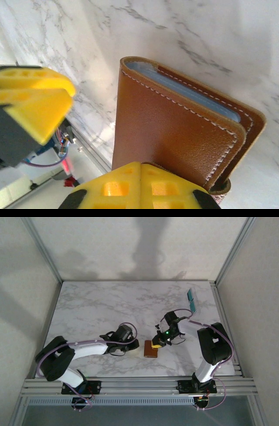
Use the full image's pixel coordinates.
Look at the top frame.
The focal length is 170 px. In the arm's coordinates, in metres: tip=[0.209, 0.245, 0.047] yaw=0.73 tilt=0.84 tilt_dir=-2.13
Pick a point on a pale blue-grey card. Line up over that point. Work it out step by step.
Pale blue-grey card: pixel (197, 96)
Spot straight below the gripper: (151, 163)
Gap right in the picture ≈ 0.008 m
Gap up in the picture ≈ 0.041 m
Picture right, in the arm's axes = (cos(yaw), sin(yaw)) = (cos(0.73), sin(0.73)) = (0.745, 0.667)
Picture up, in the arm's axes = (-sin(yaw), cos(yaw)) = (-0.667, 0.745)
Move = gap right × picture right + gap up × picture up = 0.008 × (0.745, 0.667) + 0.041 × (-0.667, 0.745) = (-0.021, 0.036) m
Target = tip + move = (0.209, 0.245) + (-0.021, 0.036) = (0.188, 0.281) m
Distance to move = √((-0.021)² + 0.036²) = 0.042 m
Already lined up (within 0.02 m)? 0.042 ≥ 0.02, so no
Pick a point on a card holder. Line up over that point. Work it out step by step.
Card holder: pixel (174, 134)
Spot straight below the gripper: (151, 163)
Gap right in the picture ≈ 0.009 m
Gap up in the picture ≈ 0.027 m
Picture right, in the arm's axes = (cos(yaw), sin(yaw)) = (cos(0.73), sin(0.73)) = (0.745, 0.667)
Picture up, in the arm's axes = (-sin(yaw), cos(yaw)) = (-0.667, 0.745)
Move = gap right × picture right + gap up × picture up = 0.009 × (0.745, 0.667) + 0.027 × (-0.667, 0.745) = (-0.011, 0.026) m
Target = tip + move = (0.209, 0.245) + (-0.011, 0.026) = (0.198, 0.271) m
Distance to move = √((-0.011)² + 0.026²) = 0.028 m
Already lined up (within 0.02 m)? 0.028 ≥ 0.02, so no
